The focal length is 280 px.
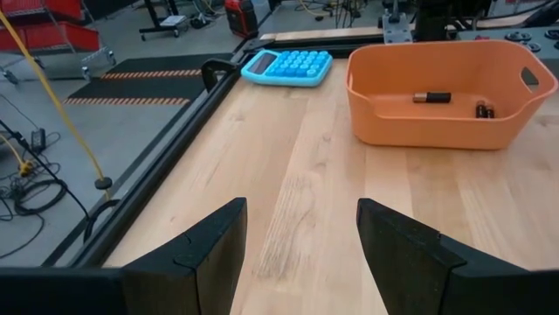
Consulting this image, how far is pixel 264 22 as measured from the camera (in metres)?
3.509

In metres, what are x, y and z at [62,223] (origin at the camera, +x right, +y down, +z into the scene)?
(-1.207, 0.347, 1.540)

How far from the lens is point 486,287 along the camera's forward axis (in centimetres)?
4.9

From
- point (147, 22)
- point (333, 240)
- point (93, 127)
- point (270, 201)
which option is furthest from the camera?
point (147, 22)

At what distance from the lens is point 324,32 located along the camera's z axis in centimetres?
68.2

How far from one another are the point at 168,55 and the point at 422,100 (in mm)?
3341

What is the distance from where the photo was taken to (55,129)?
2351 mm

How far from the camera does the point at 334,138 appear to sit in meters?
0.385

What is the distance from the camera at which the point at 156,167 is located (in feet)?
1.208

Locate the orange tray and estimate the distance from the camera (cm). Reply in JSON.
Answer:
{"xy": [437, 131], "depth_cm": 31.6}

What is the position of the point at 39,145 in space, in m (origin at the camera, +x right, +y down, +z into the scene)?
(-1.851, -0.113, 2.140)

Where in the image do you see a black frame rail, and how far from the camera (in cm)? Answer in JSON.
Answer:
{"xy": [175, 139], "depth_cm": 41.1}

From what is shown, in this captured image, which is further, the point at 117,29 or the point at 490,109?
the point at 117,29

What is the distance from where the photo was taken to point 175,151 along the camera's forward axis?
0.396m

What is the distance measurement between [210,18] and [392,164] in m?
4.346

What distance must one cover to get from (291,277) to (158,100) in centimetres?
248.0

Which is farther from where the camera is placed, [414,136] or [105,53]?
[105,53]

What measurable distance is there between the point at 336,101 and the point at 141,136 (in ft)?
6.265

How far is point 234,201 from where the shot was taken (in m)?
0.100
